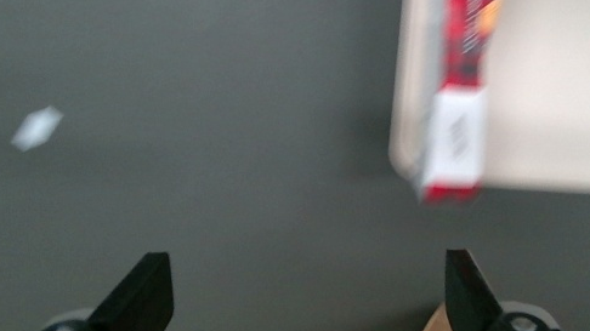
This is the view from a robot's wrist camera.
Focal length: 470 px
Any box in view?

Yep

